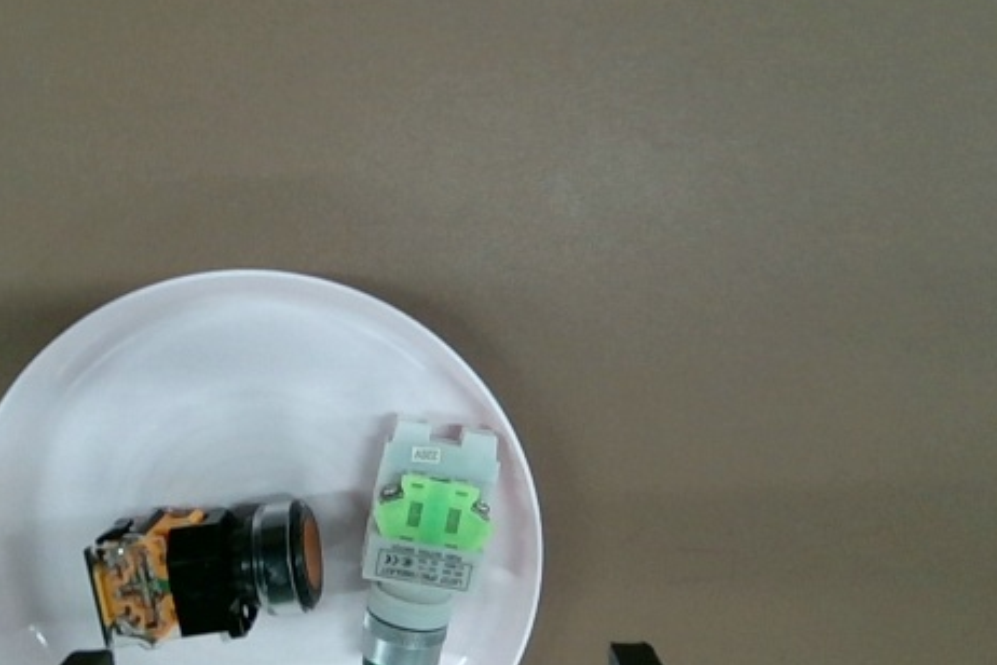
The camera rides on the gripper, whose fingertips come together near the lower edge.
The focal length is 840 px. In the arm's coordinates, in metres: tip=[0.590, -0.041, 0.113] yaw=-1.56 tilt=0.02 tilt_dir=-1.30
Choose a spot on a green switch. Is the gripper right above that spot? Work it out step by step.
Green switch: at (428, 545)
Where the gripper would land: (372, 521)
Gap right in the picture ≈ 0.017 m
Gap up in the picture ≈ -0.007 m
Picture right, in the arm's axes = (cos(yaw), sin(yaw)) = (cos(-1.56), sin(-1.56)) = (0.011, -1.000)
Picture up, in the arm's axes = (-sin(yaw), cos(yaw)) = (1.000, 0.011)
Move = gap right × picture right + gap up × picture up = 0.017 × (0.011, -1.000) + (-0.007) × (1.000, 0.011) = (-0.007, -0.017) m
New position = tip + move = (0.590, -0.041) + (-0.007, -0.017) = (0.583, -0.058) m
Distance to move = √((-0.007)² + (-0.017)²) = 0.018 m
Lined up (within 0.02 m)? 0.018 < 0.02, so yes
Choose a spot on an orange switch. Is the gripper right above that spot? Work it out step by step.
Orange switch: at (199, 573)
Where the gripper would land: (372, 521)
Gap right in the picture ≈ -0.052 m
Gap up in the picture ≈ -0.013 m
Picture right, in the arm's axes = (cos(yaw), sin(yaw)) = (cos(-1.56), sin(-1.56)) = (0.011, -1.000)
Picture up, in the arm's axes = (-sin(yaw), cos(yaw)) = (1.000, 0.011)
Move = gap right × picture right + gap up × picture up = -0.052 × (0.011, -1.000) + (-0.013) × (1.000, 0.011) = (-0.014, 0.052) m
New position = tip + move = (0.590, -0.041) + (-0.014, 0.052) = (0.576, 0.011) m
Distance to move = √((-0.014)² + 0.052²) = 0.054 m
Lined up (within 0.02 m)? 0.054 ≥ 0.02, so no
